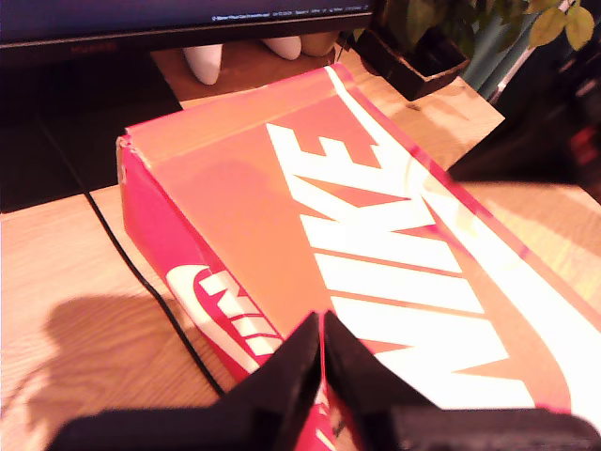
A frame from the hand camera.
Input: Which of these is closer to the viewer: the spot at (423, 225) or the spot at (535, 117)?
Output: the spot at (535, 117)
Input: Which object, the spot at (393, 130) or the spot at (485, 124), has more distance to the camera?
Output: the spot at (485, 124)
Input: The spot at (46, 267) is less than 0.19 m from camera, true? Write 1 for yes and 0 for no.
Output: 0
Input: How far does the spot at (128, 382) lie from the point of view of this shot (m)?
Output: approx. 0.305 m
Input: What's the z-distance of the spot at (342, 272) from the camera (m)?
Output: approx. 0.278 m
